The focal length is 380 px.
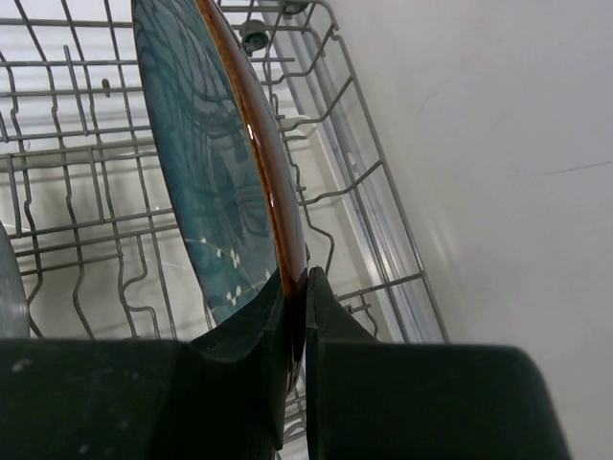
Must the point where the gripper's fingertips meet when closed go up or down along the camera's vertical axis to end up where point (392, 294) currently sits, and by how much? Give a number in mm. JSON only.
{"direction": "down", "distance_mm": 44}

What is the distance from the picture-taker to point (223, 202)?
0.19 m

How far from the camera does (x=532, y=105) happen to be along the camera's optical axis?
295 mm

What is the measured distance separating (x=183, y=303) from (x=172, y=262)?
0.123 feet

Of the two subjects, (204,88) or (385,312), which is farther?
(385,312)

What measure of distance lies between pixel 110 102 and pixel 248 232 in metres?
0.27

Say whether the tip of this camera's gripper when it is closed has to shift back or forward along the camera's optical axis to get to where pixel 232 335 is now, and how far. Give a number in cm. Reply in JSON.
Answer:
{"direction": "back", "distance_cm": 6.9}

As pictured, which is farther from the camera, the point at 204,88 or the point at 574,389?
the point at 574,389

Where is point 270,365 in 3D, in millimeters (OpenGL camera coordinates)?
(-8, -25, -68)

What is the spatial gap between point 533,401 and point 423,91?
0.41 meters

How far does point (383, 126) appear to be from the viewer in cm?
47.3

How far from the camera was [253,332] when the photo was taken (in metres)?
0.08

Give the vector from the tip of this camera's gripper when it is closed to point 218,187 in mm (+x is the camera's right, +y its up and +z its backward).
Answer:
(-42, 39, -37)

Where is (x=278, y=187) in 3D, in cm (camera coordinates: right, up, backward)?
(-1.1, 1.2, -11.0)

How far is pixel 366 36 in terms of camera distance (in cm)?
46.5

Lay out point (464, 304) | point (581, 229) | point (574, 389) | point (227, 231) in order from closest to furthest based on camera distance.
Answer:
point (227, 231) → point (581, 229) → point (574, 389) → point (464, 304)

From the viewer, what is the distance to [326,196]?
388mm

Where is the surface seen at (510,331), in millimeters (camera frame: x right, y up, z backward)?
(191, -101, -364)

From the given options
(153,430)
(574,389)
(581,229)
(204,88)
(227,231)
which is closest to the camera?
(153,430)

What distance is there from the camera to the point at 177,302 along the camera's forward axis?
321mm

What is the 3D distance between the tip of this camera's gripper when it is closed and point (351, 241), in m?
0.24

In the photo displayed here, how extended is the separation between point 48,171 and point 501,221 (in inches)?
15.87

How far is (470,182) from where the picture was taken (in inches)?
14.47

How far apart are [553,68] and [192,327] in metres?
0.35

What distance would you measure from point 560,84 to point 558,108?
1.7 centimetres

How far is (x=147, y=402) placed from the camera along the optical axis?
0.03 m
